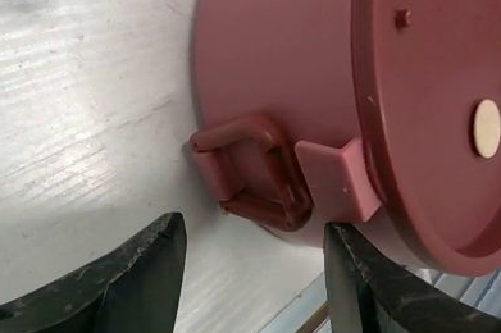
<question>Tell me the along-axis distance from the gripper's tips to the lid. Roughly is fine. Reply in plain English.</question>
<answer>The lid is 0.06m ahead.</answer>
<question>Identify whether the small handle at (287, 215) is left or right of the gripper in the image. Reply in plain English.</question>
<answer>The small handle at (287, 215)? right.</answer>
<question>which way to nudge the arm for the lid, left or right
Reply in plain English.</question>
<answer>Right, as far as I can tell.</answer>
